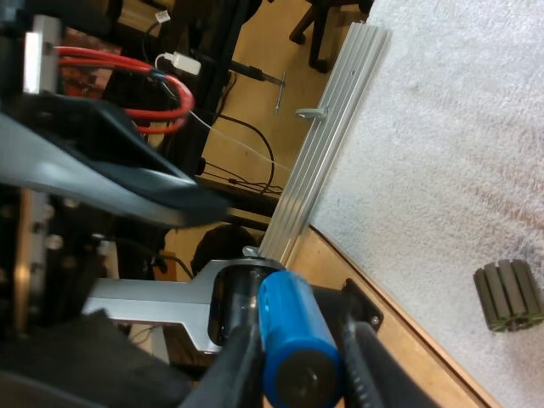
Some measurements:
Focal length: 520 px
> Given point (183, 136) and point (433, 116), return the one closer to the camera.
Point (433, 116), I think.
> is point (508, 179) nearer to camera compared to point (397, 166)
yes
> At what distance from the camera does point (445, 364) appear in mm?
Approximately 436 millimetres.
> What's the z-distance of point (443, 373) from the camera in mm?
It's 435 millimetres away.
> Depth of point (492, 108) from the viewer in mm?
Roughly 458 millimetres from the viewpoint.
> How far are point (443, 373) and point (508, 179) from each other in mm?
Around 169 millimetres, point to point.
